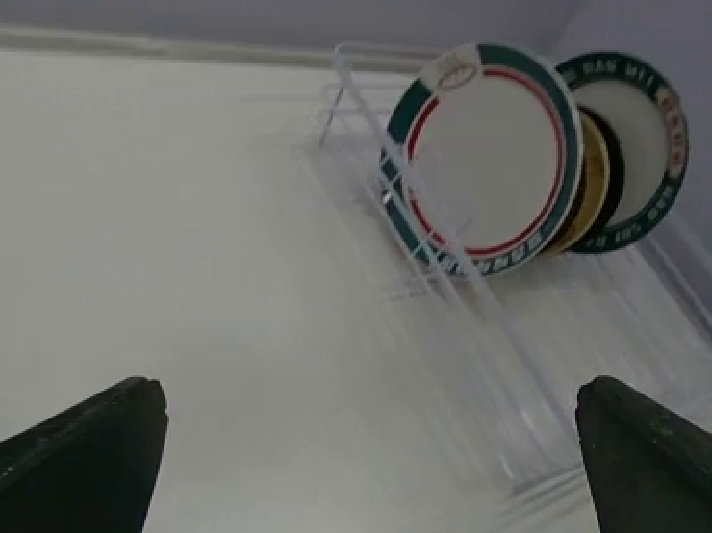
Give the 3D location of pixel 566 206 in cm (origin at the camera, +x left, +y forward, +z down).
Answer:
(-17.2, 60.6, -4.8)

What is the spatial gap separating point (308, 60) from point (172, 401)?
453 millimetres

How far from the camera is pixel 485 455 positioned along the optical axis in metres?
0.588

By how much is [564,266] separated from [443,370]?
24.1 cm

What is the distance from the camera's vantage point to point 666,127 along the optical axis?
0.695 metres

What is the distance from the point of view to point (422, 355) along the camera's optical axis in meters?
0.624

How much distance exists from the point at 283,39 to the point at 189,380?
0.435 meters

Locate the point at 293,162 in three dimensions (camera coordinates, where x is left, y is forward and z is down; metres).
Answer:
(0.057, 0.706, -0.095)

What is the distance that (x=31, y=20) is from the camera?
66.8 cm

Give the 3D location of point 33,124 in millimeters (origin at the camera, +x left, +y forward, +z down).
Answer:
(248, 599, -109)

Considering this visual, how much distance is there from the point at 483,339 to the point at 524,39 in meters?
0.503

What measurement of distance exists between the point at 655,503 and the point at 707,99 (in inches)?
34.60

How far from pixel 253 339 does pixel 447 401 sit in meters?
0.166

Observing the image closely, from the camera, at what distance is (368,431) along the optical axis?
55.2cm

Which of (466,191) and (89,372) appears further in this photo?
(466,191)

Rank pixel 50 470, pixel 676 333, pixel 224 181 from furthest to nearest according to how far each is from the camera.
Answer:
pixel 676 333 > pixel 224 181 > pixel 50 470

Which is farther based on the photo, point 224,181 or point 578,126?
point 224,181

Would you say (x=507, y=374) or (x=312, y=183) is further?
(x=312, y=183)

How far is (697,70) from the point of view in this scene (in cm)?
87.0

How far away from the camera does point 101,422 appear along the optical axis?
0.119 m

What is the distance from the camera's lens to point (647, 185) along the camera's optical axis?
70.8cm

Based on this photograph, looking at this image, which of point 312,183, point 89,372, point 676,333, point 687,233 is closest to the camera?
point 89,372

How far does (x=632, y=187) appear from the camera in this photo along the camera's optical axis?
72.1 cm
